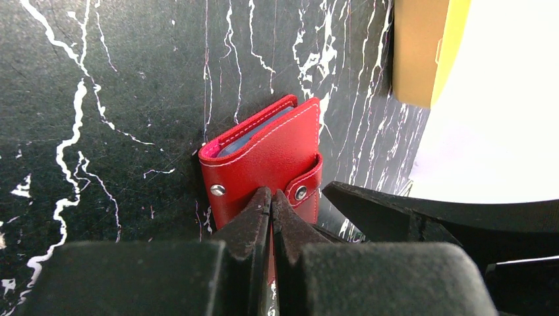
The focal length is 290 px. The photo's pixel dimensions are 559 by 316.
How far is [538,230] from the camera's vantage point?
111mm

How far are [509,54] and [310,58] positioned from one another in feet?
1.836

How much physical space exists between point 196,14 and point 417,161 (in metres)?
0.678

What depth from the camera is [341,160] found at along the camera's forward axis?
0.856ft

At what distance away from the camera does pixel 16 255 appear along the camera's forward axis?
3.10 inches

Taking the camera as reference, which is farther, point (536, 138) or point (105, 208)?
point (536, 138)

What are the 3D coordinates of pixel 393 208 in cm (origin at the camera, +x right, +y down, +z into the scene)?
(6.5, 2.6, 15.4)

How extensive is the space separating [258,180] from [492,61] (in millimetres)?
615

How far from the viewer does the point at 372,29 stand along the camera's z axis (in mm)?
221

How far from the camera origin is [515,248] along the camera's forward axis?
0.121m

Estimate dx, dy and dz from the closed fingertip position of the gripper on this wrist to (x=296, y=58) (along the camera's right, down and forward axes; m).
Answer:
(0.015, -0.073, 0.005)

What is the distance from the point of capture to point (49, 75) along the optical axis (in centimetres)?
7.1

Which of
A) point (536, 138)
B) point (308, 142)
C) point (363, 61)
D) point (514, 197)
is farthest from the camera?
point (514, 197)

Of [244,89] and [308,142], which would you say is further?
[308,142]

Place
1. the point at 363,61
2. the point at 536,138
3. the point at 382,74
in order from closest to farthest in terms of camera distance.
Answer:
the point at 363,61 → the point at 382,74 → the point at 536,138

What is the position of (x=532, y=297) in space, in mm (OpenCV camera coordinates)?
(102, 54, 111)

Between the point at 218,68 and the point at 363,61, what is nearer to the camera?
the point at 218,68

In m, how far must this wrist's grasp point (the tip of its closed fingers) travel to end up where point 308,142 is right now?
0.038

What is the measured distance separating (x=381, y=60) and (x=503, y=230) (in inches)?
7.28

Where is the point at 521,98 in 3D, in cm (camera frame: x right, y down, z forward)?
(45.9, -11.6, 52.3)

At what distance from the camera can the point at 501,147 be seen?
560mm

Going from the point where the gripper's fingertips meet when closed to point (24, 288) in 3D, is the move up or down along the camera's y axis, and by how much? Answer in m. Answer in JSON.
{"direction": "down", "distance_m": 0.020}

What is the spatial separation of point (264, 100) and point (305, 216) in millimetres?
83

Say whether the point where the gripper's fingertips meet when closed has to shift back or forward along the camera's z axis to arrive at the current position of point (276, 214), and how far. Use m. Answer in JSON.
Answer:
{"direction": "back", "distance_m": 0.043}

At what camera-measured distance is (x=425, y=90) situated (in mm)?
275

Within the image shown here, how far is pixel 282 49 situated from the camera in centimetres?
14.1

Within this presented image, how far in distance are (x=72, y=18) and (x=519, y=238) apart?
0.570ft
